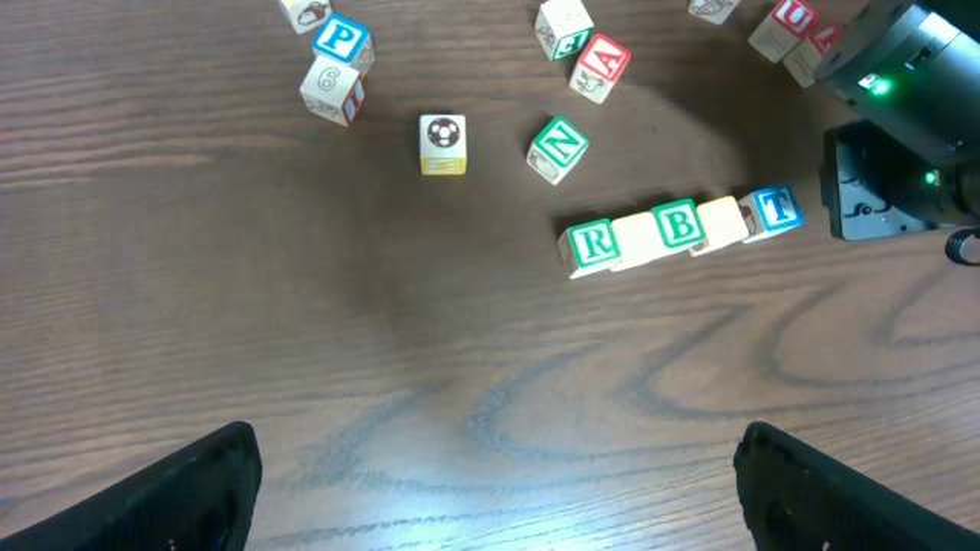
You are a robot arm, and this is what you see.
Could you estimate how far the white block at (787, 23) is from the camera?

Maybe 36.8 cm.

How wide must the gripper open to fit around the ball block at (770, 207)?

Close to 3.8 cm.

The ball block at (770, 207) — depth?

33.7 cm from the camera.

